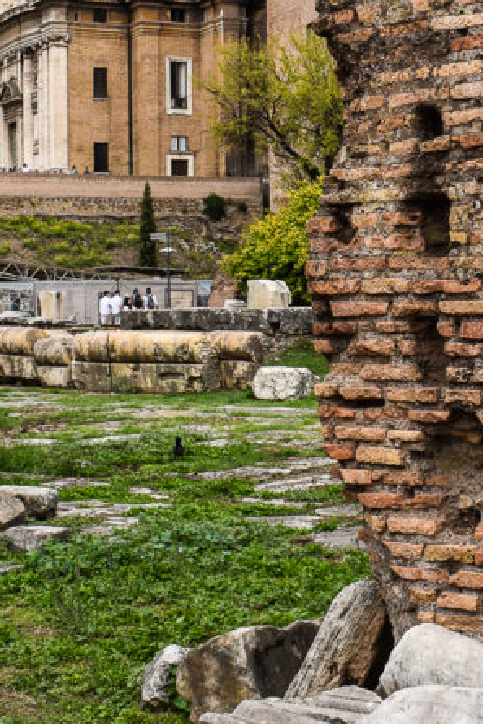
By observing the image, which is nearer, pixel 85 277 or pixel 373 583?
pixel 373 583

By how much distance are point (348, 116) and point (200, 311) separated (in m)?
19.2

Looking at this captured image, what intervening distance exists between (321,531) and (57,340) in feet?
42.8

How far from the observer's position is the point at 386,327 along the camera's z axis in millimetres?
5115

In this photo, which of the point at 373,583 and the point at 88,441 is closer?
the point at 373,583

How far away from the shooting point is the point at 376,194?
203 inches

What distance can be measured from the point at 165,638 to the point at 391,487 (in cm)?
194

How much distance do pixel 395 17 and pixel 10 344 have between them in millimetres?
18353

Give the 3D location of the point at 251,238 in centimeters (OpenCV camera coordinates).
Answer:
(24, -298, 3309)

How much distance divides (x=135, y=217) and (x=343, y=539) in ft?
129

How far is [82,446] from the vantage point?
1360 centimetres

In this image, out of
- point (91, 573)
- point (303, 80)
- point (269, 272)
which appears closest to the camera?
point (91, 573)

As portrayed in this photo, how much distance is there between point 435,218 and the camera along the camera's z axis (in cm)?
513

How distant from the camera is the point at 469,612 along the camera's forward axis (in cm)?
483

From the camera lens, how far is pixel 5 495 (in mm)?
9573

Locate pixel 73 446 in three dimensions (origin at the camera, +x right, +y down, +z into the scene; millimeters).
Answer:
(-1646, 828, 13677)

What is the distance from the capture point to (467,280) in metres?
4.79

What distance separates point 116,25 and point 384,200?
180ft

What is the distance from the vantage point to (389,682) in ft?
14.7

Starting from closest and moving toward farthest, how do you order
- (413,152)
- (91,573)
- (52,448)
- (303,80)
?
(413,152), (91,573), (52,448), (303,80)

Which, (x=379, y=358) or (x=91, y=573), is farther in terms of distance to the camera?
(x=91, y=573)

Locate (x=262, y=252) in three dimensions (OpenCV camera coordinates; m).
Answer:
(0.48, -2.45, 30.80)

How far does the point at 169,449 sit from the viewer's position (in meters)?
13.5
